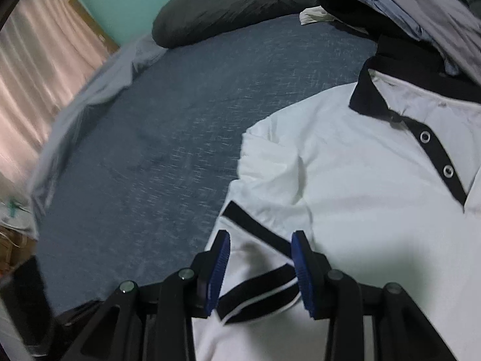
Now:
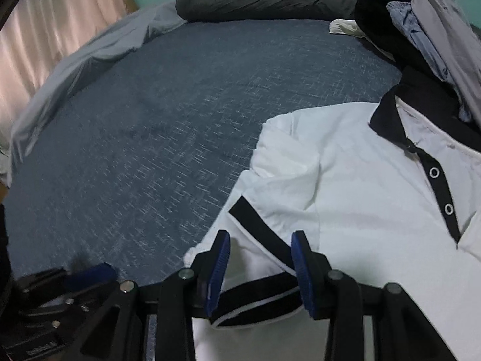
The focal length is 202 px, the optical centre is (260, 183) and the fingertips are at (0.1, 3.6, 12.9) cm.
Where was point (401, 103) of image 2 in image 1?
[379, 75]
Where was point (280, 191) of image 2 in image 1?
[265, 192]
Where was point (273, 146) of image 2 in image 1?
[254, 153]
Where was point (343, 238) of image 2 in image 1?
[336, 224]
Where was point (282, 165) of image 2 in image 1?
[263, 169]
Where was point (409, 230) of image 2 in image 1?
[405, 202]
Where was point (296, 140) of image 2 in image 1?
[275, 142]
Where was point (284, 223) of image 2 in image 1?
[274, 218]
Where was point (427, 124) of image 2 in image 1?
[411, 89]
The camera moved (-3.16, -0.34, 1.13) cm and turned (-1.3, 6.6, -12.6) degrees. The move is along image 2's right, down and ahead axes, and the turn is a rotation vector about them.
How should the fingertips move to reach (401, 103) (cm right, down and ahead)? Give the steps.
In image 1: (379, 75)
Lens distortion: too large to triangulate
Depth: about 21.7 cm
Right of the camera: about 19.9 cm
Down from the camera: about -11.4 cm
From the fingertips = (right, down, depth) - fingertips = (19.9, -11.4, 21.7) - (0.1, 3.6, 12.9) = (19.8, -15.0, 8.8) cm
If I closed now, would that point be between the fingertips? no
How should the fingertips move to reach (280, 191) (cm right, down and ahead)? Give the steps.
In image 1: (265, 192)
Lens distortion: small
With the camera's turn undone = (265, 192) rotated by (1.3, -6.6, 12.6) degrees = (240, 186)
Disparity in x = 240 - 280 = -40 px
Pixels from centre = 240 - 260 = -20 px
Depth = (focal length * move right - pixels from centre * move ahead) / disparity = (202 * (-3.16) - (-20) * 1.13) / (-40) = (-638.32 - (-22.6)) / (-40) = -615.72 / (-40) = 15.4 cm
Right of the camera = (x - centre x) * depth / focal length = (280 - 260) * 15.4 / 202 = 1.5 cm
Down from the camera = (y - centre y) * depth / focal length = (191 - 183) * 15.4 / 202 = 0.6 cm
From the fingertips = (right, down, depth) - fingertips = (1.5, 0.6, 15.4) - (0.1, 3.6, 12.9) = (1.4, -3.0, 2.5) cm
If I closed now, would that point be between the fingertips? no
